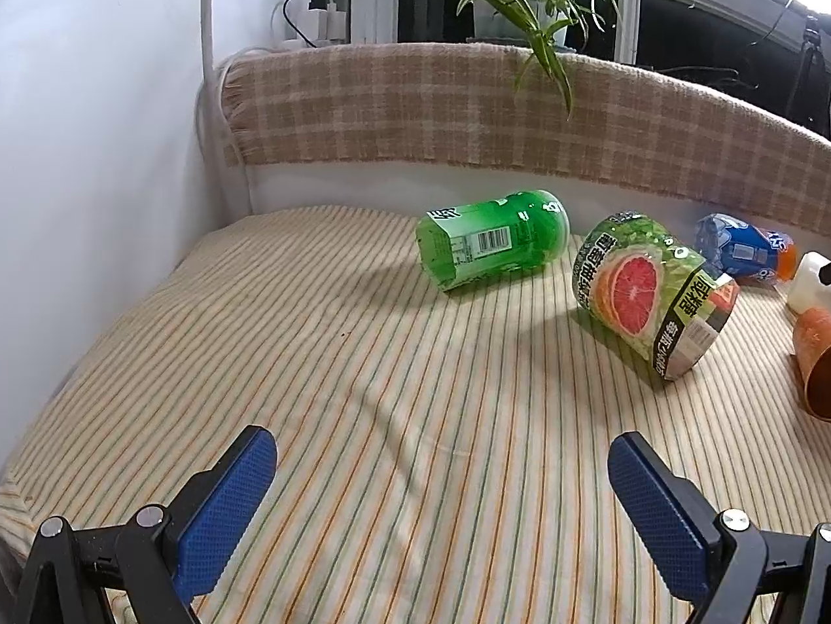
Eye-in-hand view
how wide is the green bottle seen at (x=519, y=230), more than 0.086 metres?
no
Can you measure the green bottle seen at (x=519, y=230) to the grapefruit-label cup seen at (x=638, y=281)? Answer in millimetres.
About 111 millimetres apart.
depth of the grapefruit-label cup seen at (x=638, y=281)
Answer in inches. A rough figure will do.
Close to 9 inches.
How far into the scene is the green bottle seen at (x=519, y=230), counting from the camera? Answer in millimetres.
Maybe 307 millimetres.
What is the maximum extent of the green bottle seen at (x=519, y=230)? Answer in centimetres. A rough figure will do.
Around 13 centimetres long.
